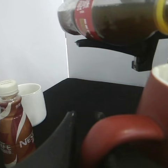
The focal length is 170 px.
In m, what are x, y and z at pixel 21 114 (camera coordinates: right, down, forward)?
(-0.108, 0.053, 0.298)

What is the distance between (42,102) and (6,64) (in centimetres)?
15.4

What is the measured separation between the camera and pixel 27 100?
1.365 feet

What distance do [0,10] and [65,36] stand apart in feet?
1.109

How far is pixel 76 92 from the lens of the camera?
0.626 m

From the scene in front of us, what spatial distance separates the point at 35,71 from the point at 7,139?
33.5cm

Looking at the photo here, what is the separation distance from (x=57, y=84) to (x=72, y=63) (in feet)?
0.446

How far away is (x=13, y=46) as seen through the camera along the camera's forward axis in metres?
0.496

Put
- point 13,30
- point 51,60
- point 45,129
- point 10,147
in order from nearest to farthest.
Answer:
point 10,147, point 45,129, point 13,30, point 51,60

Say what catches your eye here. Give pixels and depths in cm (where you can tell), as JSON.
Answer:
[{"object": "mug", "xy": [33, 103], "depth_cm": 42.7}, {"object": "handle", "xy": [122, 134]}, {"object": "cola bottle", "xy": [119, 19]}]

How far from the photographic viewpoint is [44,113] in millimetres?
455

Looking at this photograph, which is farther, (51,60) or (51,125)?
(51,60)

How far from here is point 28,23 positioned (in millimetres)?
543

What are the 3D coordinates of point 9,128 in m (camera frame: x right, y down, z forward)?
(-0.123, 0.073, 0.287)

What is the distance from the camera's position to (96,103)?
0.537 m

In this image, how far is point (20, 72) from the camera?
530 mm

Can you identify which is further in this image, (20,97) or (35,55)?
(35,55)

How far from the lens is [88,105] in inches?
20.61
